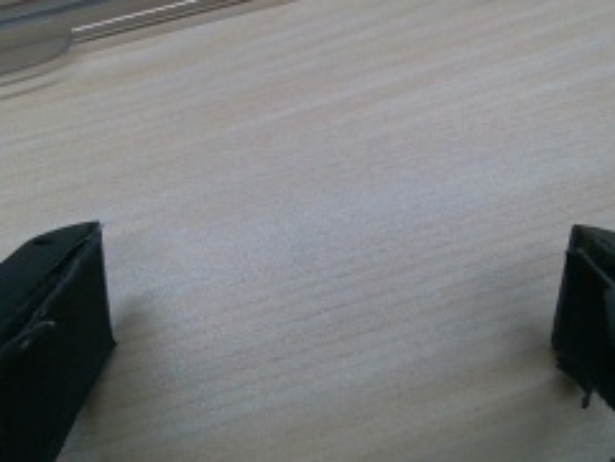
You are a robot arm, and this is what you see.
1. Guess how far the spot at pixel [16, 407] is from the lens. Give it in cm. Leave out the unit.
6.3
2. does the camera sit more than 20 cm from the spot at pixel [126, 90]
nope
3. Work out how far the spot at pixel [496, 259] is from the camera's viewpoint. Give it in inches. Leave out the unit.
4.4
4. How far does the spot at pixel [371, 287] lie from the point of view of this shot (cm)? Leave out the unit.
10.7
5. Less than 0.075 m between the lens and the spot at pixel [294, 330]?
nope
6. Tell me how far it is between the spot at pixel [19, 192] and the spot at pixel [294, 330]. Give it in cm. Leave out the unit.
6.6
